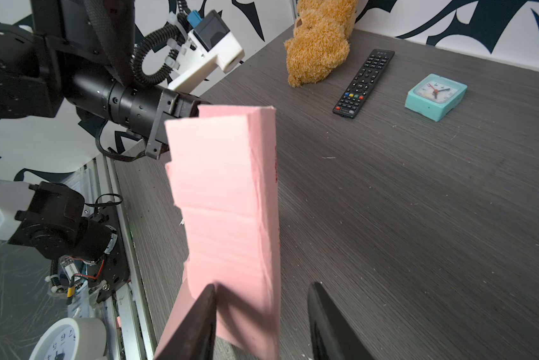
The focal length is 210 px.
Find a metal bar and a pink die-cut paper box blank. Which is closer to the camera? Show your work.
Metal bar: at (136, 283), depth ≈ 36.2 cm
Pink die-cut paper box blank: at (221, 169), depth ≈ 7.1 cm
Comparison: 7.1 < 36.2
Answer: pink die-cut paper box blank
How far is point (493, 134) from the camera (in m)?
0.315
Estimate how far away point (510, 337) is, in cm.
20.7
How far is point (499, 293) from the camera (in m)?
0.225
